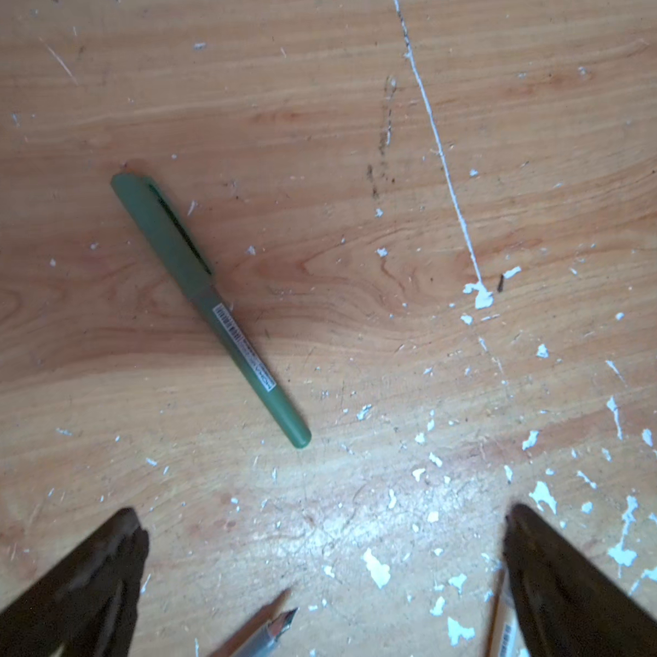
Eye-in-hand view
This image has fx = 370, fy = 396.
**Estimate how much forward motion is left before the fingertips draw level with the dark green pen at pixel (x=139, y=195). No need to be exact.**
10 cm

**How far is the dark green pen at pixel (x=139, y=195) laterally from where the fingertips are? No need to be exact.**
7 cm left

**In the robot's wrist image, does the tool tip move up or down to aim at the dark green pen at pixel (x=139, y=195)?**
up

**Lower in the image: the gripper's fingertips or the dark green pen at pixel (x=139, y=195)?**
the gripper's fingertips

